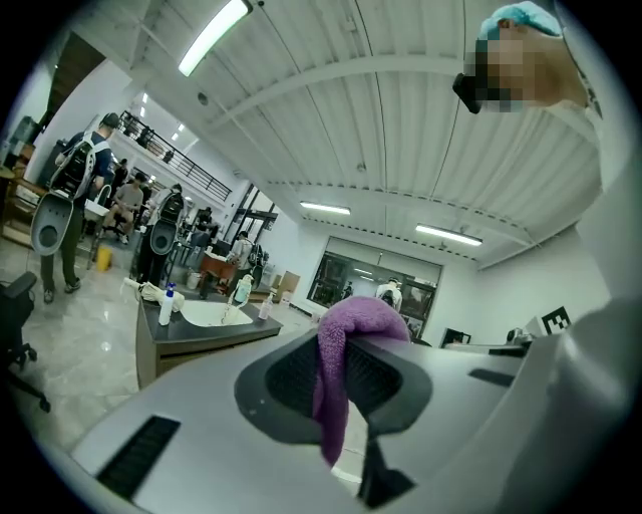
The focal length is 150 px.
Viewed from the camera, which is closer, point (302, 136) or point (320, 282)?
point (302, 136)

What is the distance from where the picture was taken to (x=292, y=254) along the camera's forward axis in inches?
199.06

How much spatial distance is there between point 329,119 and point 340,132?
0.203m

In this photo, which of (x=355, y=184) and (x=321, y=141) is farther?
(x=355, y=184)

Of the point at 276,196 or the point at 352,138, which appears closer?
the point at 352,138

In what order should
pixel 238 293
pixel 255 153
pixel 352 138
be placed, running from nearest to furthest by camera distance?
pixel 238 293 < pixel 352 138 < pixel 255 153

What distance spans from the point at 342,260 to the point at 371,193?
2.514 meters

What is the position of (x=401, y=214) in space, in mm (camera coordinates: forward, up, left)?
(2812, 857, -1577)

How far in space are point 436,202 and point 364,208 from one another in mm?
1470

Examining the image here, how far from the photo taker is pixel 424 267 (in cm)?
373.9

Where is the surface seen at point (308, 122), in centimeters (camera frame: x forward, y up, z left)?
(155.9, 170.3, 19.1)

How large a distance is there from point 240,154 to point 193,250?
88.88 inches

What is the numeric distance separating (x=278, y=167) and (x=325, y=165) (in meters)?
1.068

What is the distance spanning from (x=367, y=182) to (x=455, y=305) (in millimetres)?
3819

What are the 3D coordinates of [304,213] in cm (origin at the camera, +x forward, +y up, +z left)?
(471.1, 138.5, 60.6)

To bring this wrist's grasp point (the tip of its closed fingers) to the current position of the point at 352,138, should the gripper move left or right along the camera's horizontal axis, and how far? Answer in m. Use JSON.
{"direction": "right", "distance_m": 0.355}

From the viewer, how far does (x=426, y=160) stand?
4.773ft

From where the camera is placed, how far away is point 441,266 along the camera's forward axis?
3540mm

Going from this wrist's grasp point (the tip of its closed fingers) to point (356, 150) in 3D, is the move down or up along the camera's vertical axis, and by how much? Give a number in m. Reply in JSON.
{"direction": "up", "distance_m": 1.484}

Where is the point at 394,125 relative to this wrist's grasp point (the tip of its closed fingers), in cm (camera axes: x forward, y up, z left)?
(112.5, 145.1, -75.1)

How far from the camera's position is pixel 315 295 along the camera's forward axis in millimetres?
4708

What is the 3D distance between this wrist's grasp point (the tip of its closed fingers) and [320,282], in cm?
470.9

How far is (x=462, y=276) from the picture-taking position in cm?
320.8

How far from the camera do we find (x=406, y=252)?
389.7 centimetres

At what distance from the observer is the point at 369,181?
228.5cm

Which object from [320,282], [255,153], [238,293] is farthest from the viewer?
[320,282]

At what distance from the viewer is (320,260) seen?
4741 millimetres
